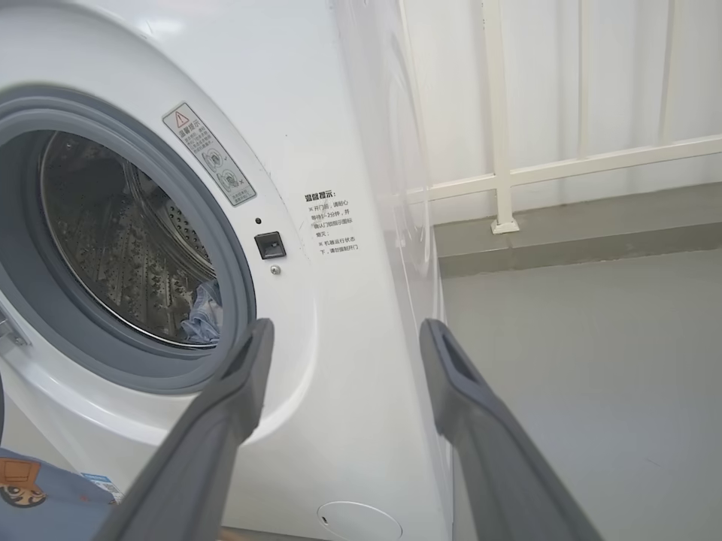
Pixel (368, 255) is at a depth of 25 cm.
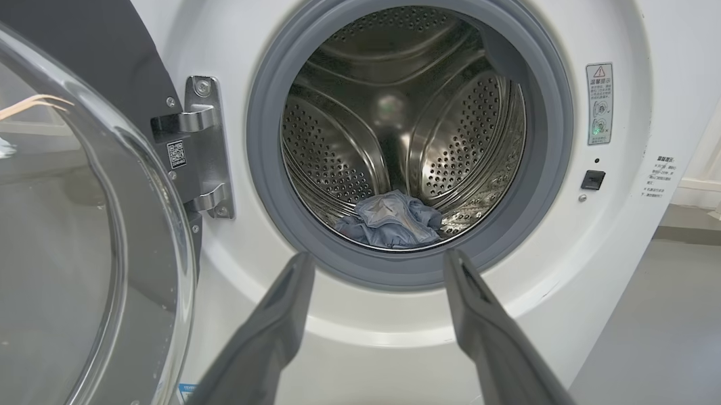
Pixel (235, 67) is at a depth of 28 cm.
